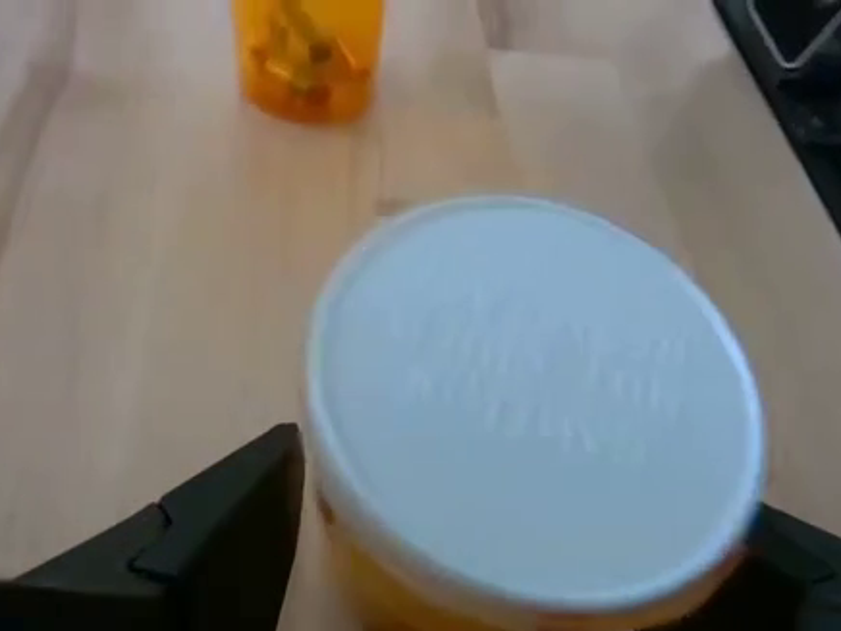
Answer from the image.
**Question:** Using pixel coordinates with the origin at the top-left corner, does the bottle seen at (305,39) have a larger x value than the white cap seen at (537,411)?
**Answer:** no

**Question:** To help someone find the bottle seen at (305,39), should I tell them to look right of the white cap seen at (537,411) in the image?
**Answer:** no

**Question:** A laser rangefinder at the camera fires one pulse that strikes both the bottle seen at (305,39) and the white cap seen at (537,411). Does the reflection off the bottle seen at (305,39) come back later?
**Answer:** yes

